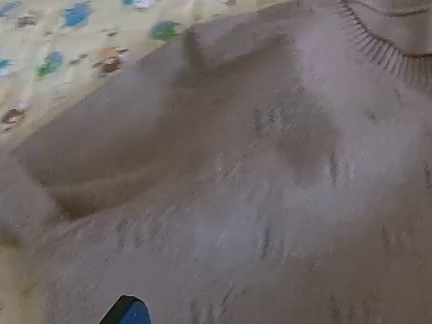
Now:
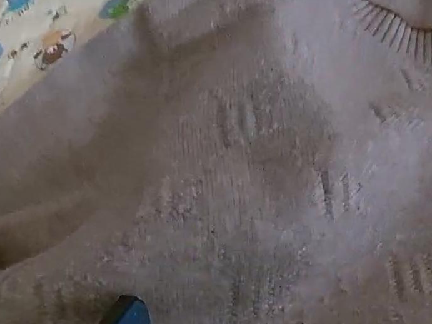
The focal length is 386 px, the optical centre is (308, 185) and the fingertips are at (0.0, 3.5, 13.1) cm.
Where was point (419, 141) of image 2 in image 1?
[403, 140]
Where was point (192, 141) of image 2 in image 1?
[233, 133]
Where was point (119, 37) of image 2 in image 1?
[169, 56]
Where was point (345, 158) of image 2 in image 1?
[346, 148]
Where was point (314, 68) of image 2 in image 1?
[325, 84]
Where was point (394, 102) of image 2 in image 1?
[385, 111]
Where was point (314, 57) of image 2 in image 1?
[325, 76]
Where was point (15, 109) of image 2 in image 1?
[79, 108]
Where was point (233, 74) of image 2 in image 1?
[264, 87]
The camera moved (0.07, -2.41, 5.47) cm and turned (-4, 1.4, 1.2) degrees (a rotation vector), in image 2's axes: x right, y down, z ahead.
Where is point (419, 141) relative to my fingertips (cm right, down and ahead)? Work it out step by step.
In image 1: (403, 140)
Lens distortion: small
With the camera's turn undone = (403, 140) rotated by (4, -1.4, -1.2) degrees = (393, 111)
Disparity in y = 111 − 141 = -30 px
Pixels from centre = 111 − 185 = -74 px
Depth = (focal length × move down − pixels from centre × move ahead) ÷ disparity = (386 × (-2.41) − (-74) × 5.47) ÷ (-30) = (-930.26 − (-404.78)) ÷ (-30) = -525.48 ÷ (-30) = 17.5 cm
Right of the camera ≈ 5.2 cm
Down from the camera ≈ -2.1 cm
From the fingertips = (right, down, depth) − fingertips = (5.2, -2.1, 17.5) − (0.0, 3.5, 13.1) = (5.2, -5.6, 4.4) cm
Would the fingertips close on that exact spot? no
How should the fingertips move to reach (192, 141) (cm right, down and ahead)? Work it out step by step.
In image 1: (233, 133)
Lens distortion: small
With the camera's turn undone = (233, 133) rotated by (4, -1.4, -1.2) degrees = (221, 107)
Disparity in y = 107 − 141 = -34 px
Pixels from centre = 107 − 185 = -78 px
Depth = (focal length × move down − pixels from centre × move ahead) ÷ disparity = (386 × (-2.41) − (-78) × 5.47) ÷ (-34) = (-930.26 − (-426.66)) ÷ (-34) = -503.6 ÷ (-34) = 14.8 cm
Right of the camera ≈ -4.6 cm
Down from the camera ≈ -1.8 cm
From the fingertips = (right, down, depth) − fingertips = (-4.6, -1.8, 14.8) − (0.0, 3.5, 13.1) = (-4.6, -5.3, 1.7) cm
Would the fingertips close on that exact spot? no
